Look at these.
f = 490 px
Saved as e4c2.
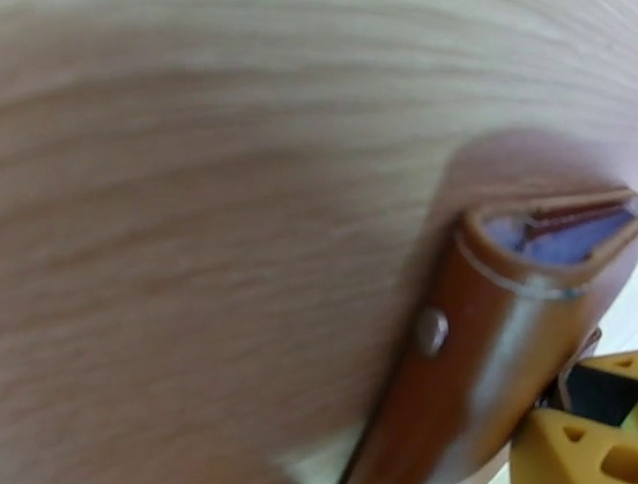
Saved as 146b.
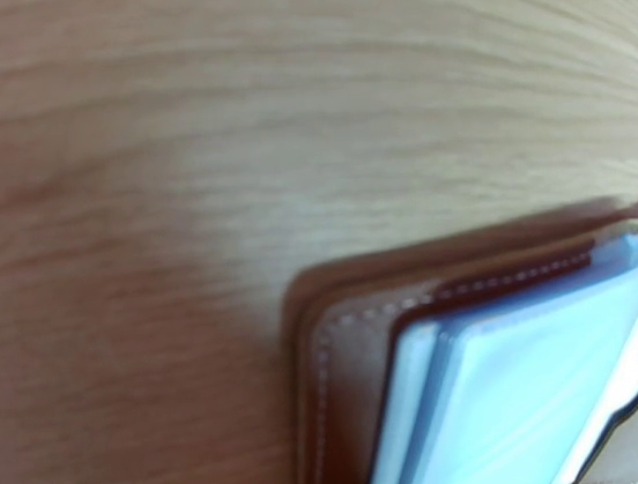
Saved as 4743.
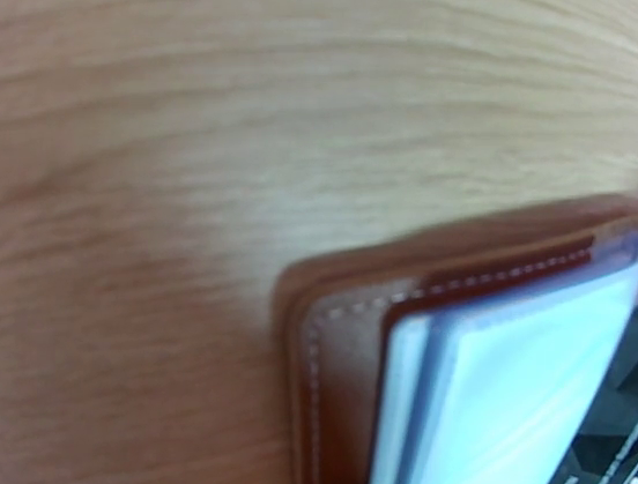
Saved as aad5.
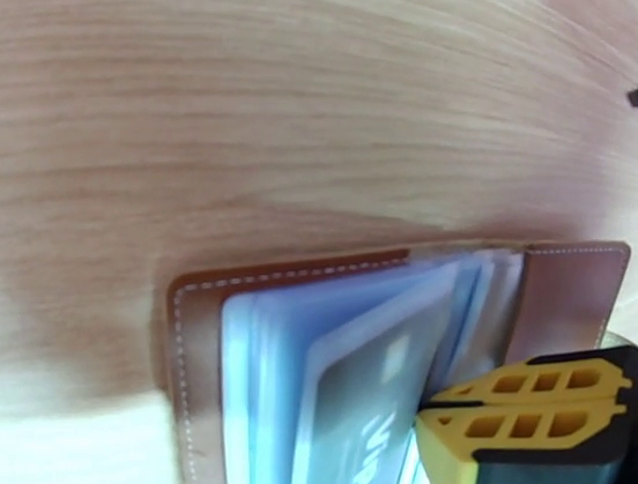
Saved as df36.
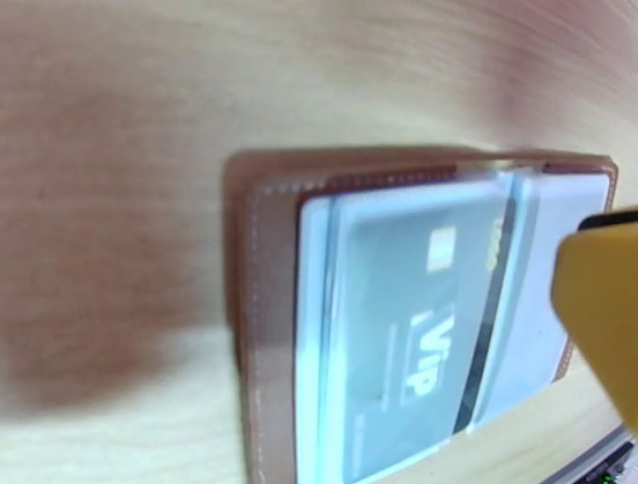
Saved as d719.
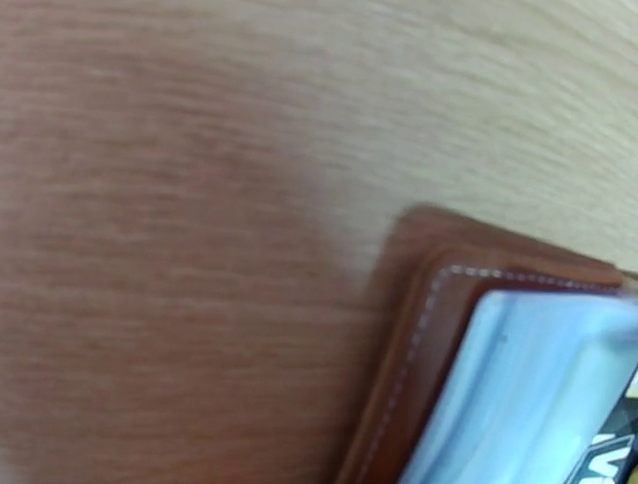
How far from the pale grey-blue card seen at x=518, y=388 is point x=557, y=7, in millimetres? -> 69 millimeters
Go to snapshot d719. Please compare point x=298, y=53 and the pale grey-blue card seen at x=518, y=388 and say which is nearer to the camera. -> Point x=298, y=53
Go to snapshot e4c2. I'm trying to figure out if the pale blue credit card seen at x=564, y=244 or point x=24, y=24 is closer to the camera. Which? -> Point x=24, y=24
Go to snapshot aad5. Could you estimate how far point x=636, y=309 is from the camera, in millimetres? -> 212 millimeters
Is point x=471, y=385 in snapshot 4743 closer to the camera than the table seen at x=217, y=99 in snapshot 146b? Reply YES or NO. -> NO
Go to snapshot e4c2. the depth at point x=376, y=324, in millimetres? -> 63 millimeters
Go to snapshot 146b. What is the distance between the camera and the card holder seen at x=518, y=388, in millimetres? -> 74 millimeters
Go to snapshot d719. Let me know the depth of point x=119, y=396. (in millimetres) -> 63 millimeters
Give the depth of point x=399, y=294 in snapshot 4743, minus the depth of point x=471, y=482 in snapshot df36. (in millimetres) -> -149 millimeters
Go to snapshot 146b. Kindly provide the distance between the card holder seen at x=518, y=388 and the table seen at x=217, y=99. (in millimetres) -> 65 millimeters
